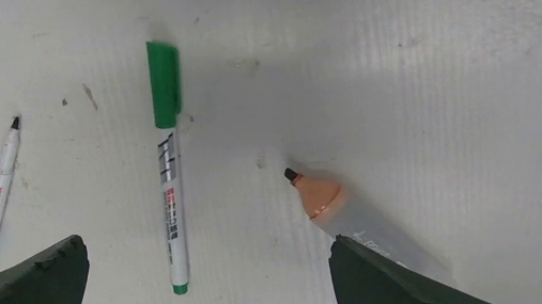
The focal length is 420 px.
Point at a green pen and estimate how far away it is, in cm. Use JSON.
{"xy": [163, 56], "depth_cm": 19.7}
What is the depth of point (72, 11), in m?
0.21
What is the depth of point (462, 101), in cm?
18.4
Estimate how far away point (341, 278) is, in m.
0.14
